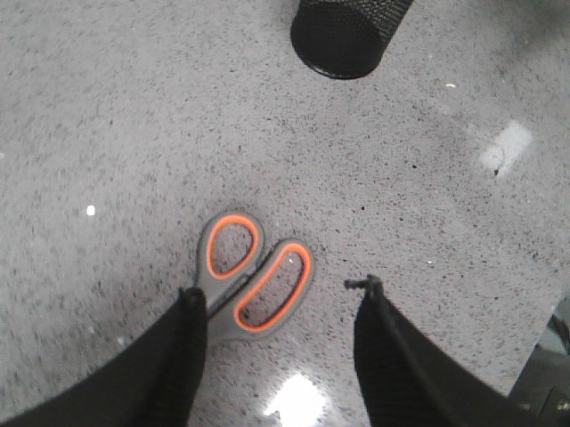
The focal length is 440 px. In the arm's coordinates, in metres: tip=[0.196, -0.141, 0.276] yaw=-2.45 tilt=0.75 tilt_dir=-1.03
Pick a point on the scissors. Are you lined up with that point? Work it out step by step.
Scissors: pixel (228, 289)
Spot straight below the gripper: (236, 348)
Offset right in the picture ~ -0.007 m
Offset up in the picture ~ 0.033 m
Picture right, in the arm's axes = (cos(yaw), sin(yaw)) = (cos(-2.45), sin(-2.45)) = (-0.770, -0.638)
Picture up, in the arm's axes = (-sin(yaw), cos(yaw)) = (0.638, -0.770)
Move = offset right * picture right + offset up * picture up = -0.007 * (-0.770, -0.638) + 0.033 * (0.638, -0.770) = (0.026, -0.021) m
Goal = tip + move = (0.196, -0.141) + (0.026, -0.021) = (0.222, -0.162) m
Length of the move = sqrt(0.026**2 + (-0.021)**2) = 0.033 m
Lined up (within 0.02 m)? 0.033 >= 0.02, so no
